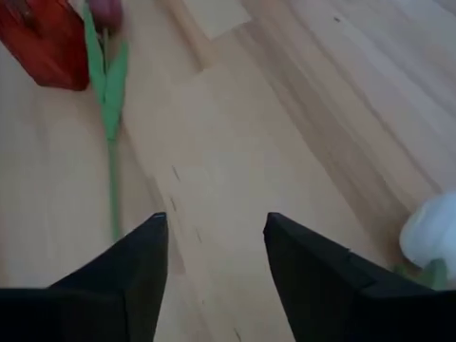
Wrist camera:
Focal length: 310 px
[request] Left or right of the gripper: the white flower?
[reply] right
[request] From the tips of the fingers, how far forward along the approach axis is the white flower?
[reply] 35 mm
